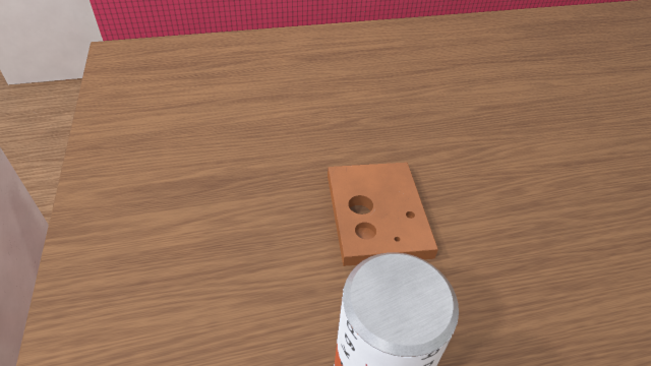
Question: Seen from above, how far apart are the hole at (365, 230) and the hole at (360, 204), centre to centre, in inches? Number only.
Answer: 1.3

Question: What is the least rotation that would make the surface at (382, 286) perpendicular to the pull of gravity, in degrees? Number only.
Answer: 0

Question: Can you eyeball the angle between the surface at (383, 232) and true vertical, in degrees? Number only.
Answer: 90

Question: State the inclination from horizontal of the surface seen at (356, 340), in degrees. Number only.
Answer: 89

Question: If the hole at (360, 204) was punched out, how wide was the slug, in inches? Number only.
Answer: 1.0

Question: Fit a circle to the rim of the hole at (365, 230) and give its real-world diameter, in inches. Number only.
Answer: 0.8

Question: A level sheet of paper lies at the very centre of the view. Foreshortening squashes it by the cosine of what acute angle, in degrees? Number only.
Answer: 44

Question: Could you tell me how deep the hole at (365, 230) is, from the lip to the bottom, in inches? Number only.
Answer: 0.3

